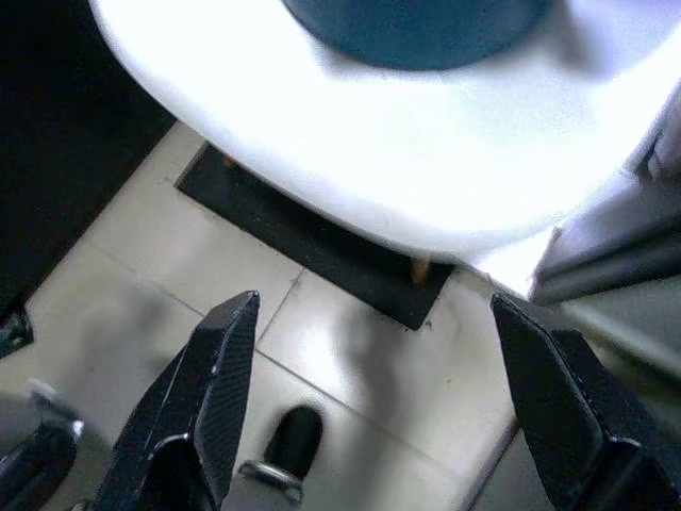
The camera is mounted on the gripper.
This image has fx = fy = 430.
What's the difference between how far the spot at 293,439 is and how far the spot at 232,441 is from the camera in millimetres?
521 mm

Estimate the camera's range to the spot at 221,249. [millimetres]
728 mm

Work out how far the dark mat @ 320,250 is from the camera's viewpoint. [millimetres]
642 mm

How far is the spot at 203,78 from where the picture was taken in millimetres?
261 mm

Give me the depth of the spot at 259,85. [millimetres]
259 mm

Which has more distance from the camera: the spot at 167,59 or the spot at 288,295?
The spot at 288,295

